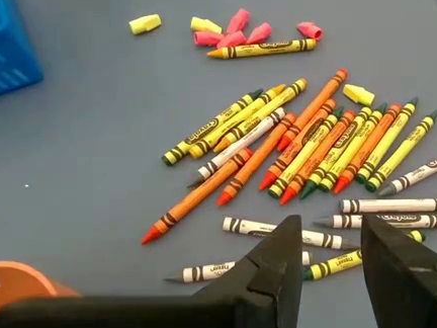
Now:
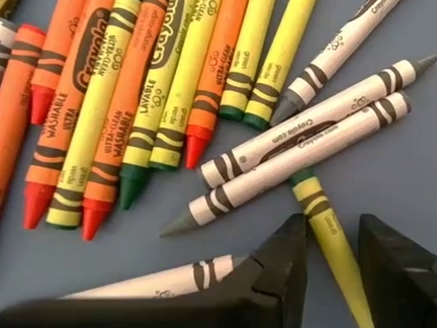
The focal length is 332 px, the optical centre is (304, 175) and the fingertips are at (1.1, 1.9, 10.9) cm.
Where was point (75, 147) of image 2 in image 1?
[292, 165]
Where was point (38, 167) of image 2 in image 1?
[275, 167]
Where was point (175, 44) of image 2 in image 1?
[347, 142]
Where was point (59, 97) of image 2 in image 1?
[294, 144]
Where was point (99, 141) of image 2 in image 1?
[302, 166]
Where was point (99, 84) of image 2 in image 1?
[310, 145]
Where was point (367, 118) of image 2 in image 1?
[423, 219]
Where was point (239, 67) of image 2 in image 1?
[371, 161]
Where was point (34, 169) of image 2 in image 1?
[273, 167]
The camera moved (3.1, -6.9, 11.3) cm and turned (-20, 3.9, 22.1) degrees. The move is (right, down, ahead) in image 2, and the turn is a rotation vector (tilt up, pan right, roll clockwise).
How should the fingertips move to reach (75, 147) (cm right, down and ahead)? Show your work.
Match in image 1: (292, 165)
Lens distortion: small
Without the rotation = (292, 165) rotated by (20, -3.9, -22.1) degrees = (241, 56)
Parallax in x = 241 - 75 = 166 px
Pixels from centre = 241 - 304 = -63 px
Depth = (focal length · move right - pixels from centre · move ahead) / parallax = (332 · 3.1 - (-63) · 11.3) / 166 = (1029.2 - (-711.9)) / 166 = 1741.1 / 166 = 10.5 cm
Right of the camera = (x - centre x) · depth / focal length = (75 - 304) · 10.5 / 332 = -7.2 cm
Down from the camera = (y - centre y) · depth / focal length = (147 - 175) · 10.5 / 332 = -0.9 cm
Offset = (right, down, depth) - fingertips = (-7.2, -0.9, 10.5) - (1.1, 1.9, 10.9) = (-8.3, -2.8, -0.4) cm
Would the fingertips close on that exact spot? no
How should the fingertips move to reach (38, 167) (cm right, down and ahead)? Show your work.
Match in image 1: (275, 167)
Lens distortion: small
Without the rotation = (275, 167) rotated by (20, -3.9, -22.1) degrees = (225, 65)
Parallax in x = 225 - 38 = 187 px
Pixels from centre = 225 - 304 = -79 px
Depth = (focal length · move right - pixels from centre · move ahead) / parallax = (332 · 3.1 - (-79) · 11.3) / 187 = (1029.2 - (-892.7)) / 187 = 1921.9 / 187 = 10.3 cm
Right of the camera = (x - centre x) · depth / focal length = (38 - 304) · 10.3 / 332 = -8.3 cm
Down from the camera = (y - centre y) · depth / focal length = (167 - 175) · 10.3 / 332 = -0.2 cm
Offset = (right, down, depth) - fingertips = (-8.3, -0.2, 10.3) - (1.1, 1.9, 10.9) = (-9.4, -2.1, -0.6) cm
Would the fingertips close on that exact spot? no
